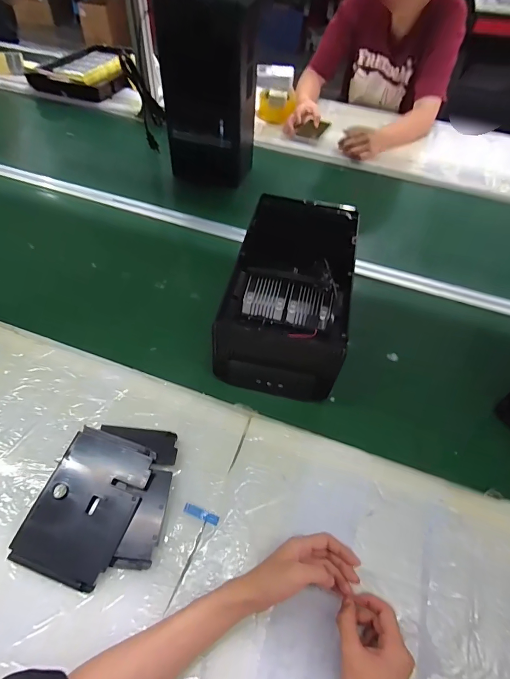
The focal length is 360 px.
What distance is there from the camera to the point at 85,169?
54.99 inches

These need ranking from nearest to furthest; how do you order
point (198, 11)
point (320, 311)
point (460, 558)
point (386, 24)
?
point (460, 558) < point (320, 311) < point (198, 11) < point (386, 24)

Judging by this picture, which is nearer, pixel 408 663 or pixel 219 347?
pixel 408 663

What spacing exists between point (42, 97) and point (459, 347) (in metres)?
1.479

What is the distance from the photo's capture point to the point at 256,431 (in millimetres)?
548

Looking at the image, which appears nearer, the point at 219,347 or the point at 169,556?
the point at 169,556

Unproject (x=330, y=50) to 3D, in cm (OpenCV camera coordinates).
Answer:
(24.7, -95.8, 135.4)

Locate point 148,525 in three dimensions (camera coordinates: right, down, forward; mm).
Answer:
(-138, 243, 442)

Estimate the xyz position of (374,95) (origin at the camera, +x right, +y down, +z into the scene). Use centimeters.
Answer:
(40.2, -81.3, 135.5)

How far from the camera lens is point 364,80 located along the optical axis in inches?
53.32

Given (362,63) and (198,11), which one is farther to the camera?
(362,63)

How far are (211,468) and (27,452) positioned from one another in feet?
0.890

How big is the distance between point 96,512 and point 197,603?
17.7cm

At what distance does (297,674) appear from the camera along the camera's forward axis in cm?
37.4

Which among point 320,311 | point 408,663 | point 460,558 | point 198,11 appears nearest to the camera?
point 408,663

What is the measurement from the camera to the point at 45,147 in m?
1.390

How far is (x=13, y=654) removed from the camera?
363mm

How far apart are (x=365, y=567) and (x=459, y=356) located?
36.6cm

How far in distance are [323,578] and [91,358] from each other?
49.1 centimetres

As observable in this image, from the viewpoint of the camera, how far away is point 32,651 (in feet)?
1.201

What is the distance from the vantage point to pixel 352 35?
4.315 ft

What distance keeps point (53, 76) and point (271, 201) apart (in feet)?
3.580

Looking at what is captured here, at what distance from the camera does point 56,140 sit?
1.336 meters
